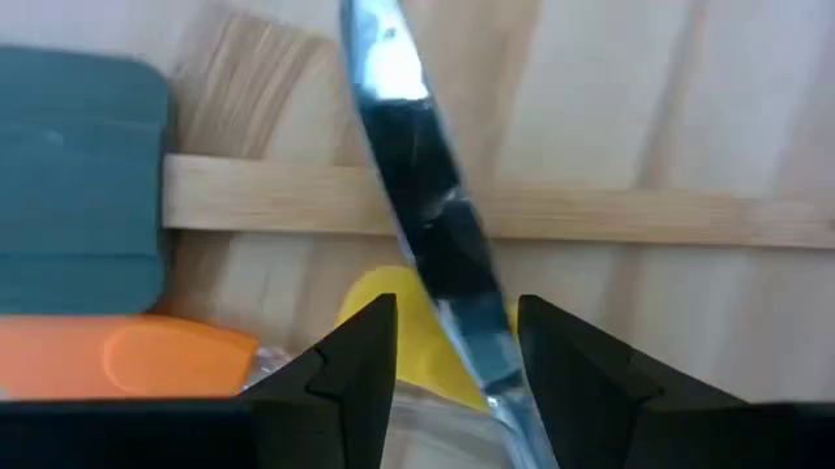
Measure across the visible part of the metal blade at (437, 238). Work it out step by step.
Real size ~ 1.8 cm
Edges: (407, 249), (480, 223)
Apparent size = sqrt((480 - 407)**2 + (249 - 223)**2) = 77 px
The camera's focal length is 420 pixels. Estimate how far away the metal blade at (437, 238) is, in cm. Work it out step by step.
Distance = focal length * real size / apparent size = 420 * 1.8 / 77 = 9.8 cm
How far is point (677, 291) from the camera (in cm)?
13.1
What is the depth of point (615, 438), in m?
0.06
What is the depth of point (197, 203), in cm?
10.3
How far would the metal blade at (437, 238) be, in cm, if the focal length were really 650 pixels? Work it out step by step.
Distance = focal length * real size / apparent size = 650 * 1.8 / 77 = 15.2 cm
